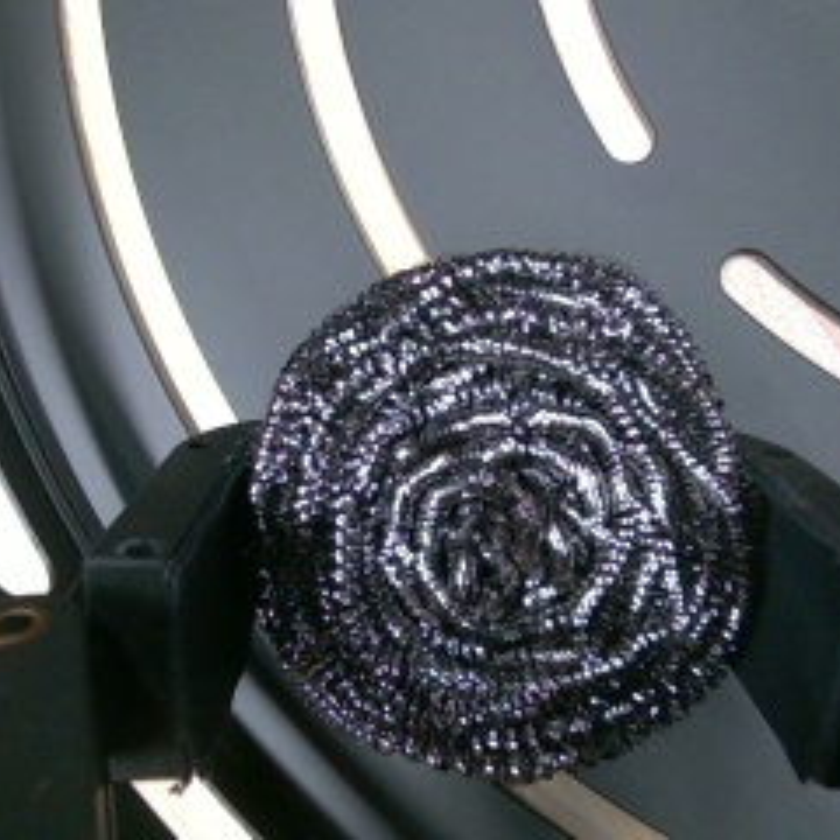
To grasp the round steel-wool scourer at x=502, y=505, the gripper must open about 5.1 centimeters.
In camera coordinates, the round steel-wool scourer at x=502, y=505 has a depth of 7.7 centimeters.
